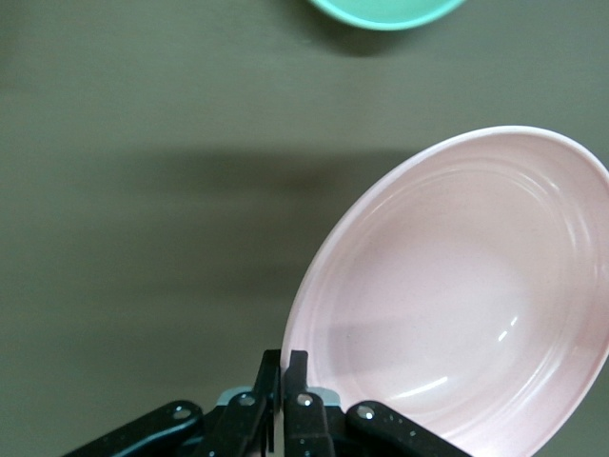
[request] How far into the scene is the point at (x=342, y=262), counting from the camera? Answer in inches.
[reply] 6
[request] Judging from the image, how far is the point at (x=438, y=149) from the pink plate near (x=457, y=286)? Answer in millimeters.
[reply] 66
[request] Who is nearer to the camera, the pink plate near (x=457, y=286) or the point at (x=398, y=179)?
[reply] point at (x=398, y=179)
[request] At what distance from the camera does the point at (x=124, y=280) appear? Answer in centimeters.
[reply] 29
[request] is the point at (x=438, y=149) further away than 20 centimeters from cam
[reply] no
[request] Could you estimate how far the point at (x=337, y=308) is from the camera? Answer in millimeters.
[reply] 150
